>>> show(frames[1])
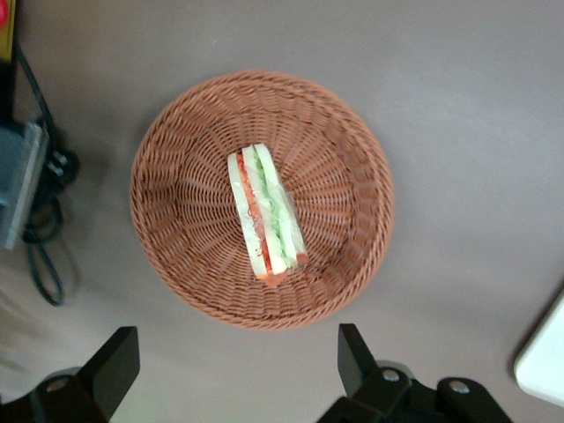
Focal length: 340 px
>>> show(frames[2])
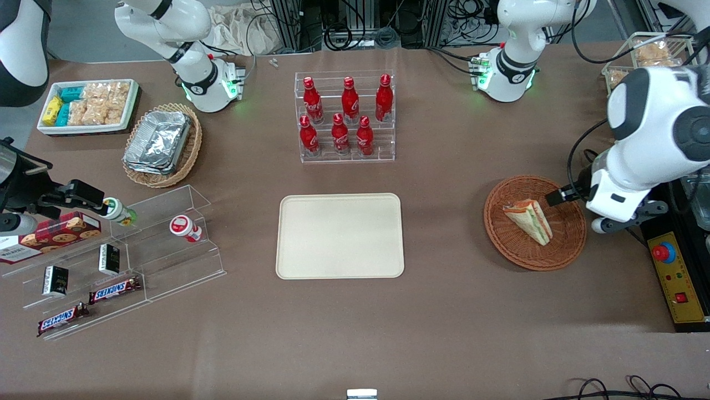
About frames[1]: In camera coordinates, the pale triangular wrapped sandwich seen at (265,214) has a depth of 13in.
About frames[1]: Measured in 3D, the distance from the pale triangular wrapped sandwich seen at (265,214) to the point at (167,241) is 6in.
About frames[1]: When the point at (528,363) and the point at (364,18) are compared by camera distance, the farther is the point at (528,363).
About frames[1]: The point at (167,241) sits 16in from the camera.
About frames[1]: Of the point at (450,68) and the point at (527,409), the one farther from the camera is the point at (527,409).
